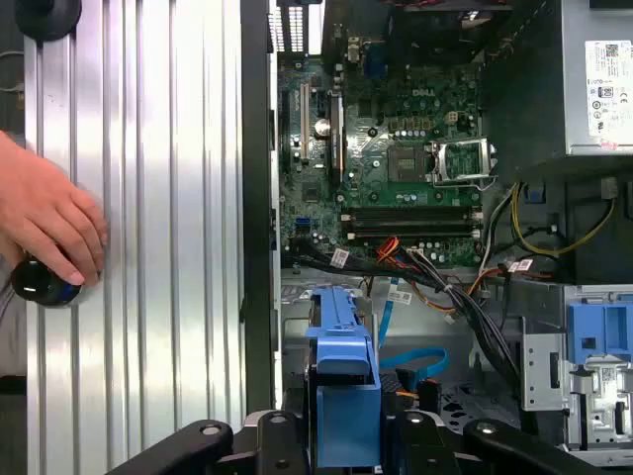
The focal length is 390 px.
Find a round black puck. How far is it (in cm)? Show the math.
Pixel: (40, 282)
Edge pixels: (34, 301), (52, 272)
Span in the image = sqrt((52 - 34)^2 + (301 - 272)^2) = 34 px
Real span: about 3.6 cm
Distance = focal length * real span / span in the image = 390 * 3.6 / 34 = 41.3 cm
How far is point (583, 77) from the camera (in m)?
0.317
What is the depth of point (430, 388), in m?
0.288
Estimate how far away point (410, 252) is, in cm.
42.6
